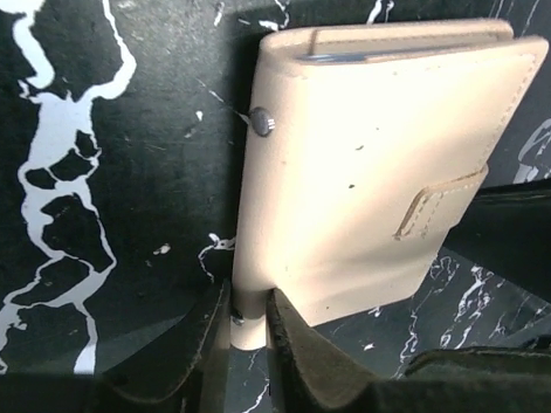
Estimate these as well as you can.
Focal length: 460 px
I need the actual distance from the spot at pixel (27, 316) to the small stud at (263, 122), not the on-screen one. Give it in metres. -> It comes to 0.077 m.
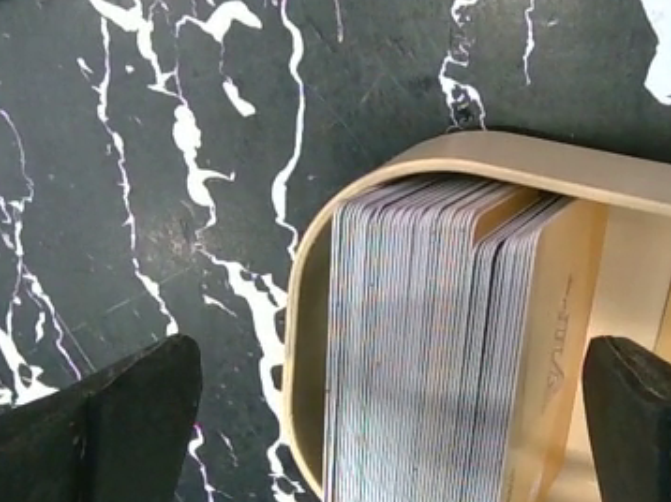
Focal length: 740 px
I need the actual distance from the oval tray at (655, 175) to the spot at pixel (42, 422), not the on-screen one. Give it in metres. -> It comes to 0.120 m.
